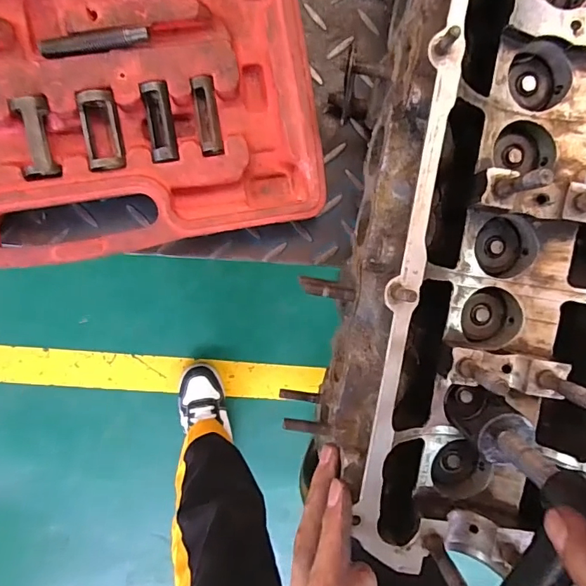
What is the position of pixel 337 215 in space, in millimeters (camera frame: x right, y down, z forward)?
(34, -60, 357)

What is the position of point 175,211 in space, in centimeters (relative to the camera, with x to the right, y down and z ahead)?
(-8.0, -5.5, 31.4)

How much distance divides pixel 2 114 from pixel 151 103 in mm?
93

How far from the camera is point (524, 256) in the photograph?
267mm

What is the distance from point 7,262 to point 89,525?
1051 millimetres

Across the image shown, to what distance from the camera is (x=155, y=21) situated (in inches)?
11.92

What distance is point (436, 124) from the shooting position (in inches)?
8.68

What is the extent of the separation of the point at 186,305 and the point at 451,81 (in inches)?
35.53

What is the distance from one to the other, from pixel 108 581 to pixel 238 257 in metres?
1.161

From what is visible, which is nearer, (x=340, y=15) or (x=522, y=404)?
(x=522, y=404)

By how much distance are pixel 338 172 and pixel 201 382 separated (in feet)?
2.486

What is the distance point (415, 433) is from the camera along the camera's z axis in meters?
0.251

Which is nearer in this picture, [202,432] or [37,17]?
[37,17]

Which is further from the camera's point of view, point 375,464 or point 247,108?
point 247,108

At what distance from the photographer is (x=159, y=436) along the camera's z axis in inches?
43.37

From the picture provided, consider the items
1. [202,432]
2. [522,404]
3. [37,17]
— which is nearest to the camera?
[522,404]

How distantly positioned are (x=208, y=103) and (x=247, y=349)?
81.5 cm

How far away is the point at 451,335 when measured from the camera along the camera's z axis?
0.254 meters

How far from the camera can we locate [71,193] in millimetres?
303

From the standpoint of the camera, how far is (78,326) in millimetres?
1038

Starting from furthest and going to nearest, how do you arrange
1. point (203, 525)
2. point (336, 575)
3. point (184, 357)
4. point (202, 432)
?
point (184, 357)
point (202, 432)
point (203, 525)
point (336, 575)

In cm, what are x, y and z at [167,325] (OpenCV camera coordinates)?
(-28.7, 7.5, 106.3)

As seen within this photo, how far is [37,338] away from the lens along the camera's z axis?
3.454 feet
